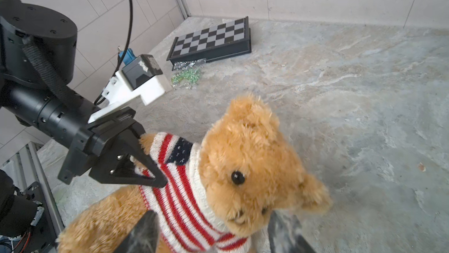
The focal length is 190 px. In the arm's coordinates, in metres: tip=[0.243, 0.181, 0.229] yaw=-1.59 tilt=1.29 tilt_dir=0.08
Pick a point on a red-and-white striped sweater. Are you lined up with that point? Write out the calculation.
Red-and-white striped sweater: pixel (182, 194)
Spot straight below the gripper: below the picture
Error right in the picture ≈ -0.062 m
Error up in the picture ≈ 0.064 m
Picture right, in the arm's axes = (cos(yaw), sin(yaw)) = (cos(-1.59), sin(-1.59)) = (-0.019, -1.000)
Picture up, in the arm's axes = (-sin(yaw), cos(yaw)) = (1.000, -0.019)
Move = error right × picture right + error up × picture up = -0.062 × (-0.019, -1.000) + 0.064 × (1.000, -0.019) = (0.065, 0.061) m
New position = tip + move = (0.243, 0.181) + (0.065, 0.061) = (0.308, 0.242) m
Length of the move = √(0.065² + 0.061²) = 0.089 m
Lined up (within 0.02 m)? 0.089 ≥ 0.02, so no
